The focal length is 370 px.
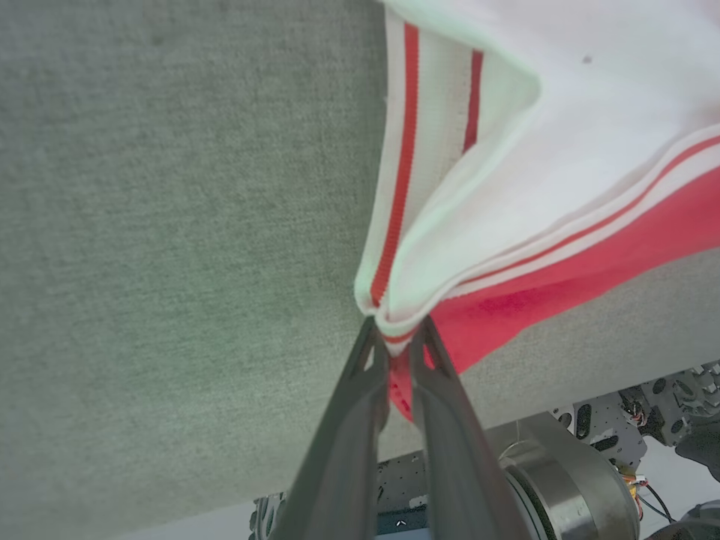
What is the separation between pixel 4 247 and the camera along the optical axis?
0.392ft

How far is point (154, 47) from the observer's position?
103mm

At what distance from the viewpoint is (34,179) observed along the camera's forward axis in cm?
11.3

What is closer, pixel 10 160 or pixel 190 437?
pixel 10 160

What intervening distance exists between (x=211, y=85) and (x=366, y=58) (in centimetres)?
4.5

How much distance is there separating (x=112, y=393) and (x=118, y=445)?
26mm

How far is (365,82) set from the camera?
0.109 meters

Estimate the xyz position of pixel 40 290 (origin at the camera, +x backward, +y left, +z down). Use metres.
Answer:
(-0.126, 0.101, 0.006)

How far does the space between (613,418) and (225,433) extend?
64.8 centimetres

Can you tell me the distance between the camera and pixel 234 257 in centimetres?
12.7

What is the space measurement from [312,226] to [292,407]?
0.076 m

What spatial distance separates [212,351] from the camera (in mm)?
139

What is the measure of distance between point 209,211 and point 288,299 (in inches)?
1.52

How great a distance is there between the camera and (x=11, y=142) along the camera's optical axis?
10.8 centimetres

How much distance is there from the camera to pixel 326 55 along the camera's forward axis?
0.107 metres

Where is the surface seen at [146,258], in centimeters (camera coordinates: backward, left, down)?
(-12.5, 6.8, -0.4)

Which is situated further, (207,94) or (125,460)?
(125,460)

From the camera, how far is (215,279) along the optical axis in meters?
0.129

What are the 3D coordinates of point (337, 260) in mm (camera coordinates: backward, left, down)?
(-130, 8, -3)
